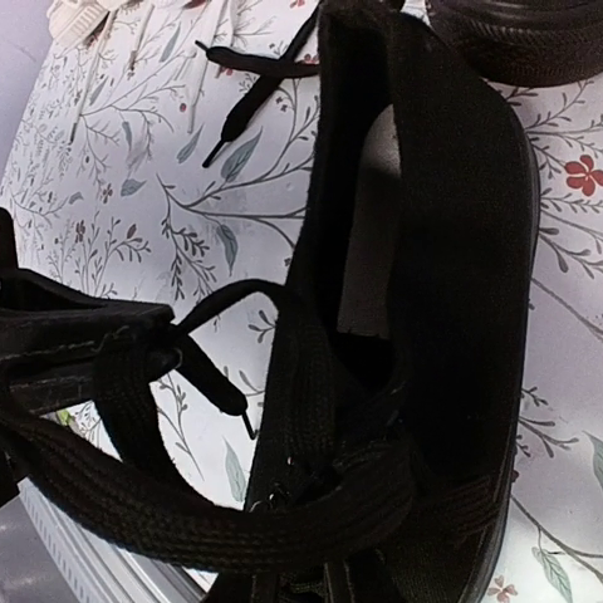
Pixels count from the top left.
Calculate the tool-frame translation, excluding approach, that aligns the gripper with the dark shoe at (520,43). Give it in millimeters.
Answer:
right: 60 and up: 111
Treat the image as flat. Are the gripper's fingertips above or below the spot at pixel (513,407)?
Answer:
below
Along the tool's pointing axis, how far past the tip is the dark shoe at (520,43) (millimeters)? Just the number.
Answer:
49
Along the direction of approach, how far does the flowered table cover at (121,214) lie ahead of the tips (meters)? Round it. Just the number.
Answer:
0.21
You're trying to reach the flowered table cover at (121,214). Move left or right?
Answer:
left
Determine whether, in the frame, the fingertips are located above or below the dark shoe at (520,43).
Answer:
below
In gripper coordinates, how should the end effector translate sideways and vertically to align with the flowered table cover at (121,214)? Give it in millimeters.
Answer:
left: 117 and up: 24
